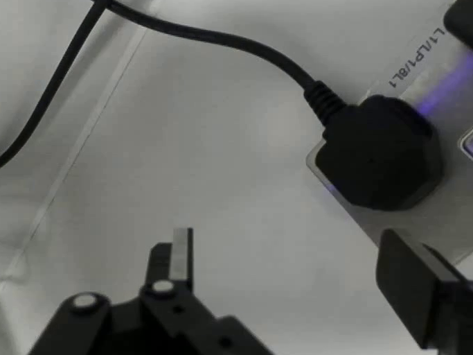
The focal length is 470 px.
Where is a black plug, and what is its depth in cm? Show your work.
Location: (377, 160)
Edges: (358, 205), (381, 96)
Apparent span = √((381 − 358)² + (205 − 96)²) = 111 px
Real span ≈ 4.9 cm
Depth = focal length × real span ÷ apparent span = 470 × 4.9 ÷ 111 = 20.7 cm
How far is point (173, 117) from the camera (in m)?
0.327
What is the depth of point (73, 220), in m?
0.417
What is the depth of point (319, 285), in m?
0.255
